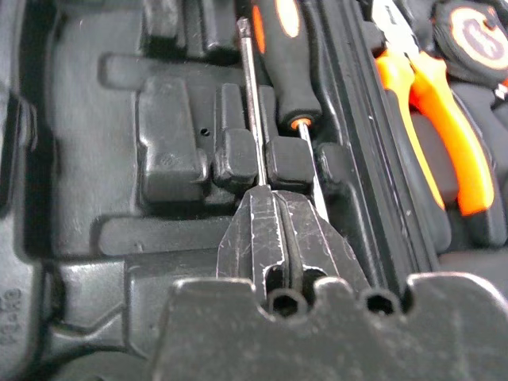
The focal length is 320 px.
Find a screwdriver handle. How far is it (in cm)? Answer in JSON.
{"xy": [278, 20], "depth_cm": 14.5}
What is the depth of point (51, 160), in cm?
11.2
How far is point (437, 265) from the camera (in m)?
0.121
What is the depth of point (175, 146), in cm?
11.2
